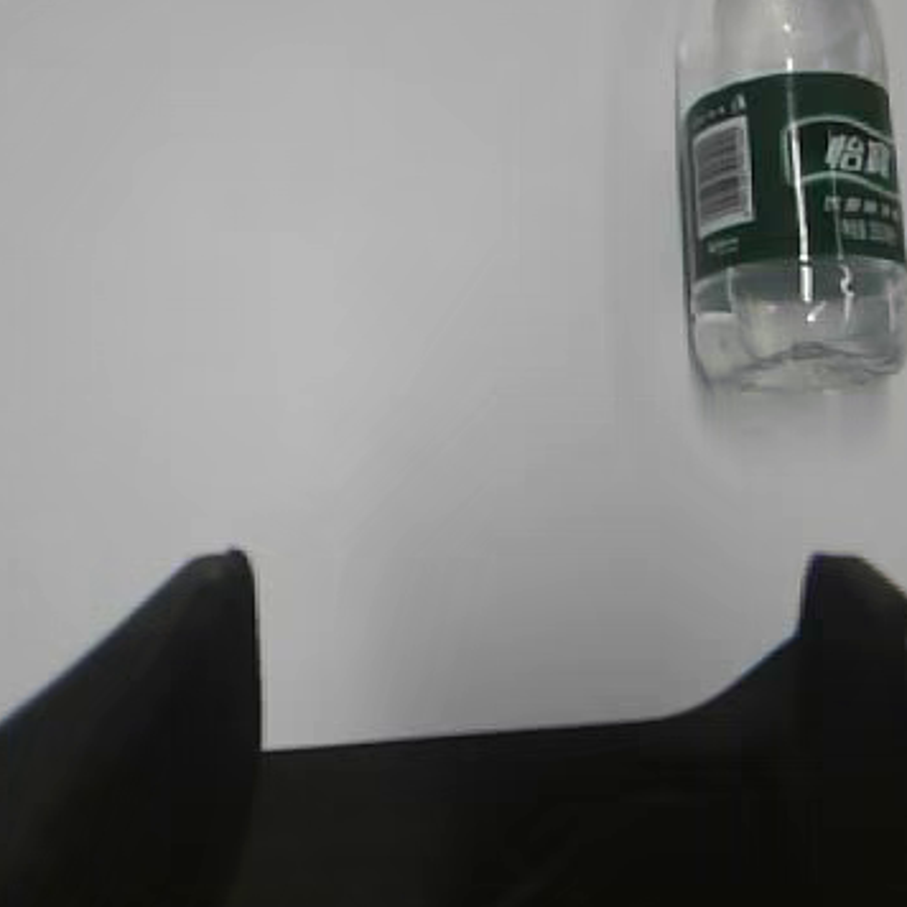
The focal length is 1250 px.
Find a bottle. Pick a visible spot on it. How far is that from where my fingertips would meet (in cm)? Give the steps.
Where the fingertips would meet: at (525, 681), depth ~ 12.0 cm
Bottle: at (788, 169), depth ~ 33.9 cm
Ahead = object depth - fingertip depth = 33.9 - 12.0 = 21.9 cm
Right of the fingertips ~ 7.6 cm
Down from the fingertips ~ -7.4 cm
Straight-line distance = sqrt(ahead**2 + right**2 + down**2) = sqrt(21.9**2 + 7.6**2 + (-7.4)**2) = 24.3 cm
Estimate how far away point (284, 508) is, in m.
0.360
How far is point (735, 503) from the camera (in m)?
0.368
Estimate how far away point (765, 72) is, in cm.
34.9
